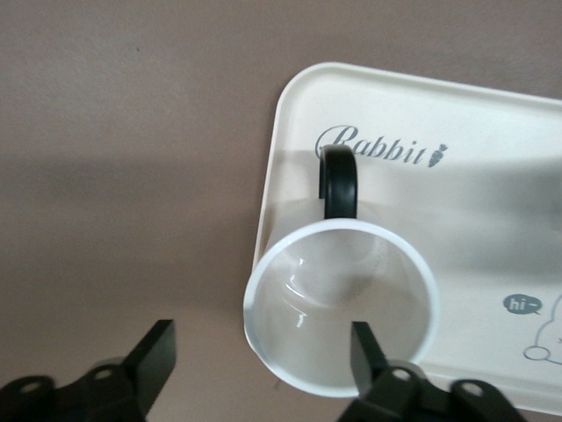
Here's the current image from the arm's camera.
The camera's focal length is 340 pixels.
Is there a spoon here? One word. No
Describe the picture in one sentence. A black gripper reaches toward a white mug with a black handle, which overlaps a white tray with rabbit-themed printing on a brownish surface.
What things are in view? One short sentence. A mug, a printed tray and two black gripper fingers are in view on a plain surface.
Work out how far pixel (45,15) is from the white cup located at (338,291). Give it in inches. approximately 10.7 in
